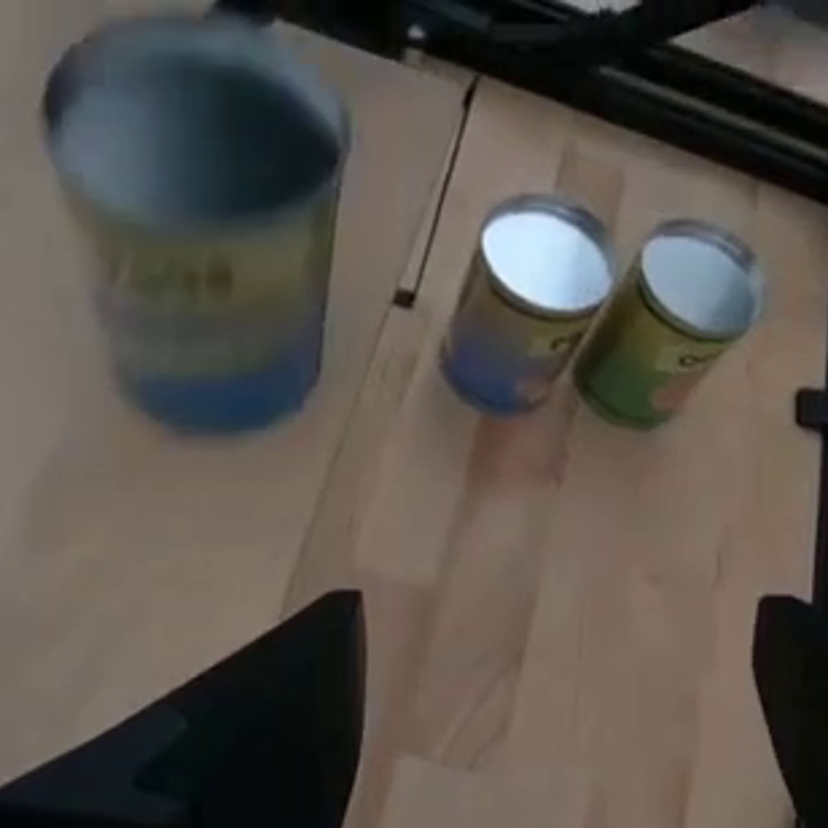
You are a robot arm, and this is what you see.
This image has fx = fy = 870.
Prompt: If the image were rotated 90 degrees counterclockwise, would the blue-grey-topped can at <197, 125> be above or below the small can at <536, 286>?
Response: below

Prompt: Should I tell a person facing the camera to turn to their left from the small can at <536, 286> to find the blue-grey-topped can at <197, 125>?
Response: no

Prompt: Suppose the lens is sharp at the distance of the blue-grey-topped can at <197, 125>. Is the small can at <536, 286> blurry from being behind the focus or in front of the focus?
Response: behind the focus

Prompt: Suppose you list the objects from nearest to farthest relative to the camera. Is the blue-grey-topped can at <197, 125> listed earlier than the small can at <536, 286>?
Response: yes

